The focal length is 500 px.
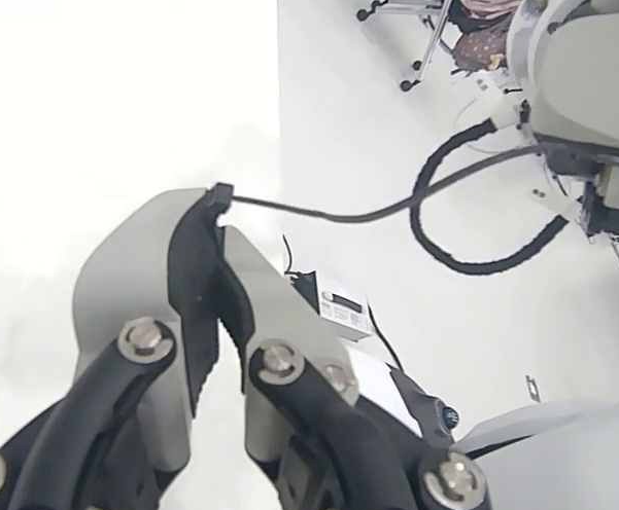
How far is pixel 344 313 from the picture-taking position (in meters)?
1.44

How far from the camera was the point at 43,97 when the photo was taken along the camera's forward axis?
0.25m

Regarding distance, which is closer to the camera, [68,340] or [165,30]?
[68,340]

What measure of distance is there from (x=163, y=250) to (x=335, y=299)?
134.6 cm

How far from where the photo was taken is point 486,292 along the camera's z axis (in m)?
2.73

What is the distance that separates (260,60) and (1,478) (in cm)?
44.9

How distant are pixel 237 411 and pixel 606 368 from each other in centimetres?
389.8

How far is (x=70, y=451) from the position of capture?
69mm

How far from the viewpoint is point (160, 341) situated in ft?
0.29

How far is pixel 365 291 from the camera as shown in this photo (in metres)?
1.88

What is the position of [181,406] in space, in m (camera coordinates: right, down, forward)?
(-0.024, 0.029, 0.092)

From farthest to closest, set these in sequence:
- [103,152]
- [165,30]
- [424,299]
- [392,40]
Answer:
[392,40] → [424,299] → [165,30] → [103,152]

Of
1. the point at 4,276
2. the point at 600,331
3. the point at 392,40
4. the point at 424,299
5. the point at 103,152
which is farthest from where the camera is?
the point at 600,331

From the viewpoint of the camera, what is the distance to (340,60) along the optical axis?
234.9 cm

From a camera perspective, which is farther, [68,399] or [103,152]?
[103,152]

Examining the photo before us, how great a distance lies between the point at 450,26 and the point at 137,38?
10.992 ft

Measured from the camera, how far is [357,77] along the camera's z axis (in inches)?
95.59

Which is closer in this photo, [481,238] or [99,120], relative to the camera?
[99,120]

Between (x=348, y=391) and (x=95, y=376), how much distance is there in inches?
1.70

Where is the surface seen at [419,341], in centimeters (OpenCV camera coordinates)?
(42.1, 33.8, 205.7)

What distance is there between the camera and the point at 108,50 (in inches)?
12.03

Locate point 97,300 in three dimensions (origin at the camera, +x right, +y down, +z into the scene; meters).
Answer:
(-0.045, 0.010, 0.100)
